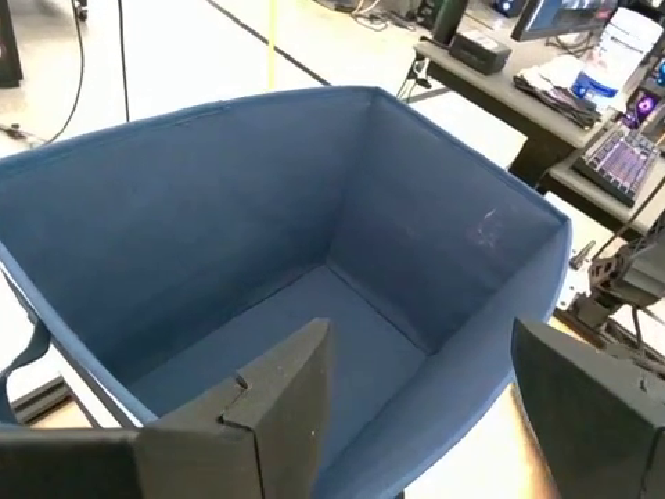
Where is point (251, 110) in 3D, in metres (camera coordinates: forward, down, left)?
(0.410, -0.124, 0.071)

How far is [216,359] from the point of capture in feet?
1.652

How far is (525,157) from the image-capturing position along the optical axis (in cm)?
102.5

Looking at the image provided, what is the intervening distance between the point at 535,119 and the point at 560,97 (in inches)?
4.91

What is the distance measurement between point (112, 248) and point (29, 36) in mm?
2944

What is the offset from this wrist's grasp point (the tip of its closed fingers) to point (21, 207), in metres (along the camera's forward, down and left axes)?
(0.180, -0.045, 0.207)

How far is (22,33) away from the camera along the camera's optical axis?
103.14 inches

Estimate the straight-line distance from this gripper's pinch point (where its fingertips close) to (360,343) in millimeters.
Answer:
469

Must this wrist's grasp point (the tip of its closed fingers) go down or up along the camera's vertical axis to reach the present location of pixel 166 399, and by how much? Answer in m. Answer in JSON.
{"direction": "down", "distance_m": 0.128}

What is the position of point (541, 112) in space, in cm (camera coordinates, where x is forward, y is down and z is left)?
(97.3, -30.9, -47.2)

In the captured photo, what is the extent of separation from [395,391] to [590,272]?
1.310ft

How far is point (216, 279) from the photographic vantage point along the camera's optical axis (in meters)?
0.487

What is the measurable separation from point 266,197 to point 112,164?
0.174 meters

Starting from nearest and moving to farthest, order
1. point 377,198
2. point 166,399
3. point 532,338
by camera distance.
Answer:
point 532,338, point 166,399, point 377,198

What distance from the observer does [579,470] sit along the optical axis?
0.239ft

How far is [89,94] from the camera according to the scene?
234.9cm

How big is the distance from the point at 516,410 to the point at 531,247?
0.246 metres

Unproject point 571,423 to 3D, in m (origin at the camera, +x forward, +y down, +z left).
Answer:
(0.075, 0.031, -0.042)

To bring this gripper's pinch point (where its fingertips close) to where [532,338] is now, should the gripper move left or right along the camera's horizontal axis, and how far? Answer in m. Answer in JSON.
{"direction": "right", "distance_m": 0.021}

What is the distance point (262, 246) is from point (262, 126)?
14.5 cm

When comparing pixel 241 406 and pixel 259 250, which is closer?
pixel 241 406

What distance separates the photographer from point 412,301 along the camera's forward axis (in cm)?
56.5

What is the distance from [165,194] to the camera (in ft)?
1.256

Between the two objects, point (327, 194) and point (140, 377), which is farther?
point (327, 194)

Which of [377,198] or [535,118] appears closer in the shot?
[377,198]

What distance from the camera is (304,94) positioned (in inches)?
17.44

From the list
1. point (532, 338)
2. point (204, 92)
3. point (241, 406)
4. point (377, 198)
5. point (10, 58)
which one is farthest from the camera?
point (204, 92)
